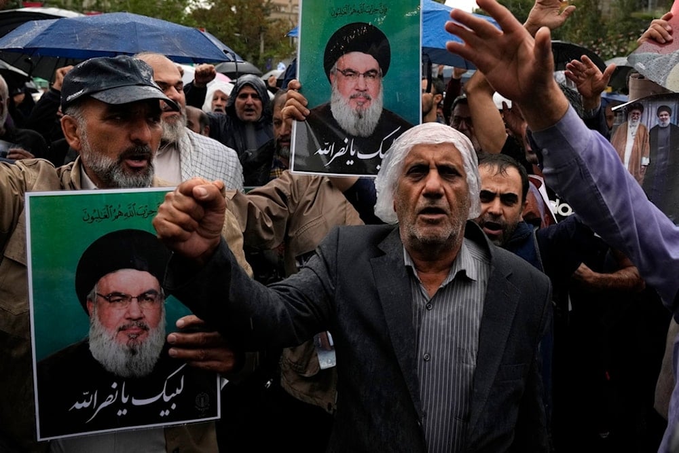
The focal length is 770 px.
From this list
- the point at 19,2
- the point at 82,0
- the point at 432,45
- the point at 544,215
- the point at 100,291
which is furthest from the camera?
the point at 82,0

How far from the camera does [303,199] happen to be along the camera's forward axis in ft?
11.9

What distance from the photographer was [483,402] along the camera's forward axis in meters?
2.20

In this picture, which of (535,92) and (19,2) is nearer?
(535,92)

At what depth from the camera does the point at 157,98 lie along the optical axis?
258cm

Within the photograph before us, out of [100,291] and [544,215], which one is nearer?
[100,291]

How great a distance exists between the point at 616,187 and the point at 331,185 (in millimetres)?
2149

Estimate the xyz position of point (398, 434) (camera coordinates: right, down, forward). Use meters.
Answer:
(0.17, 0.60, 2.21)

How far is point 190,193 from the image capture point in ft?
5.53

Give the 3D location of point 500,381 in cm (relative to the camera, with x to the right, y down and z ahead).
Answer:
(47, 45, 224)

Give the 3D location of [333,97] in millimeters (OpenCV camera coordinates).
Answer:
(-27, -548, 3264)

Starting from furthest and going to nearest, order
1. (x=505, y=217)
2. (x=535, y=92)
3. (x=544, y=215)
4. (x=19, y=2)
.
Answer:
(x=19, y=2) → (x=544, y=215) → (x=505, y=217) → (x=535, y=92)

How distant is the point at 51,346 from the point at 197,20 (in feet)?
87.7

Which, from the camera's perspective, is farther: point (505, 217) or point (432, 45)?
point (432, 45)

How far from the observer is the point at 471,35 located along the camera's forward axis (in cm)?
156

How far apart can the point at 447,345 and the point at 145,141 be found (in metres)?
1.21

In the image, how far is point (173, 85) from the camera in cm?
387

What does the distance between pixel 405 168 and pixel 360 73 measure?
890 mm

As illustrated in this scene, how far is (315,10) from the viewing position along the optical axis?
3.27 meters

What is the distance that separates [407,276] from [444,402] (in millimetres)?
391

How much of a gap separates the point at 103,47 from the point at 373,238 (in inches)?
140

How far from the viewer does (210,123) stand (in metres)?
6.60

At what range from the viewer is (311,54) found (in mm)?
3271
